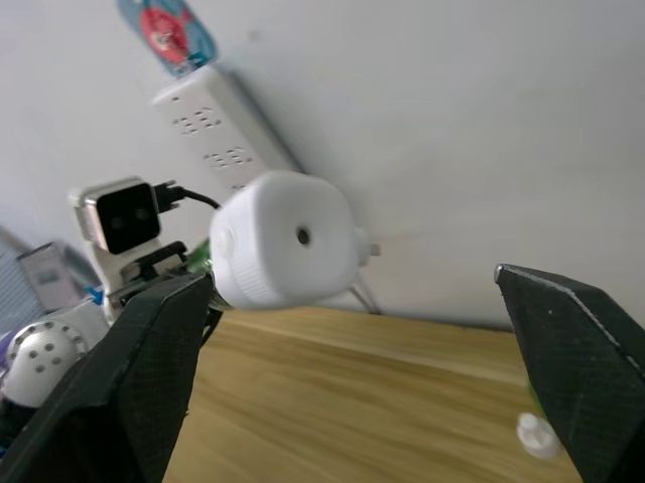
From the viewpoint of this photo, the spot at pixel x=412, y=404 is 16.4 inches away.
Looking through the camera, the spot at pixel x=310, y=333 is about 22.2 inches away.
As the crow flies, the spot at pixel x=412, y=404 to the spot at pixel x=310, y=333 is 7.5 inches.
